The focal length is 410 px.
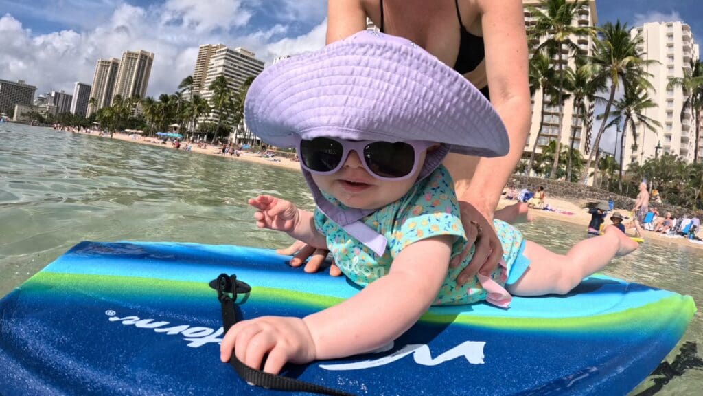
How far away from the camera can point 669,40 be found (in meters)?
62.0

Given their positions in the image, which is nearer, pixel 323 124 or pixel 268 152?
pixel 323 124

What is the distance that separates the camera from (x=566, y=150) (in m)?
53.6

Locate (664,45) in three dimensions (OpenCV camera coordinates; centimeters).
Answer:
(4783, -2331, 6222)

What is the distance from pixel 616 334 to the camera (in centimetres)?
144

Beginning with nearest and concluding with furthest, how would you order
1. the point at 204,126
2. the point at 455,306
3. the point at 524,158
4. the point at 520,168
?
the point at 455,306, the point at 520,168, the point at 524,158, the point at 204,126

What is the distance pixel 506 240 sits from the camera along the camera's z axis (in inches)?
62.9

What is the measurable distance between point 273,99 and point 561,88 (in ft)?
92.8

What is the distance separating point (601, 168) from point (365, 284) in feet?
199

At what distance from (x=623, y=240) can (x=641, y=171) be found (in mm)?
51215

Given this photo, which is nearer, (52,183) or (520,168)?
(52,183)

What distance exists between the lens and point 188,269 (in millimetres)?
1518

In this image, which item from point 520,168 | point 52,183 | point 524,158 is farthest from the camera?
point 524,158

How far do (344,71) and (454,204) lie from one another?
506 millimetres

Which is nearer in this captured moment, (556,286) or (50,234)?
(556,286)

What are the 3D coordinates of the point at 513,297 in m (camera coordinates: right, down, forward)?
(0.66, 0.41, 1.67)

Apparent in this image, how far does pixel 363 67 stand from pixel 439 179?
1.44 feet

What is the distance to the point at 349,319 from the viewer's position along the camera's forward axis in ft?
2.99

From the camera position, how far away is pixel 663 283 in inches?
165

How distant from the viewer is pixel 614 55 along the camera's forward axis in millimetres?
23031

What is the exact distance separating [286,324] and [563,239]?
8.75m

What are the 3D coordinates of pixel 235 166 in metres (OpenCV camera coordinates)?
(-5.46, -1.50, 19.14)

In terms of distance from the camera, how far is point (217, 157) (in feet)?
95.3
